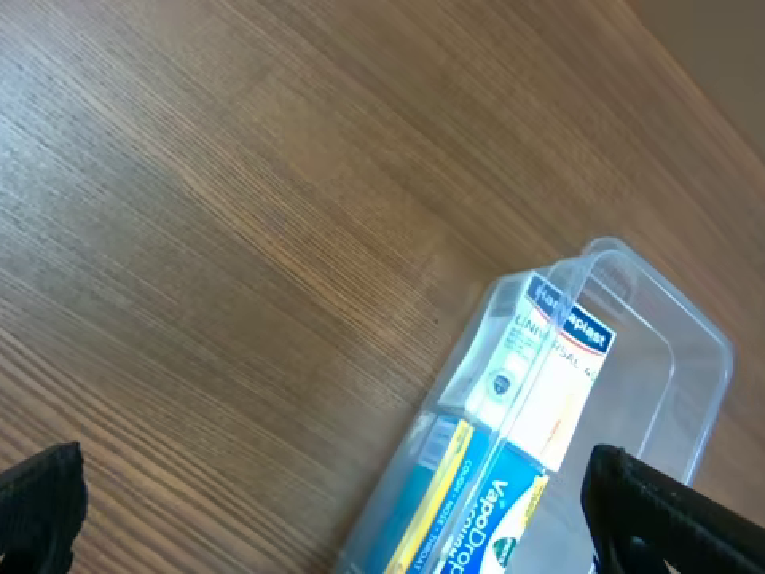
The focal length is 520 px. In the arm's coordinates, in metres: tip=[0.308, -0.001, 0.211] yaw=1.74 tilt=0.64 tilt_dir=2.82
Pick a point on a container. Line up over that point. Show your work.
Container: at (660, 385)
Where the gripper would land: (207, 380)
Gap right in the image ~ 0.291 m
Gap up in the image ~ -0.004 m
Image right, in the arm's axes = (cos(yaw), sin(yaw)) = (cos(1.74), sin(1.74)) = (-0.168, 0.986)
Image up, in the arm's axes = (-sin(yaw), cos(yaw)) = (-0.986, -0.168)
Move = gap right * image right + gap up * image up = 0.291 * (-0.168, 0.986) + (-0.004) * (-0.986, -0.168) = (-0.045, 0.288) m
New position = tip + move = (0.308, -0.001) + (-0.045, 0.288) = (0.263, 0.287) m
Distance to move = sqrt((-0.045)**2 + 0.288**2) = 0.291 m
Lined up before the move (within 0.02 m)? 0.291 >= 0.02, so no
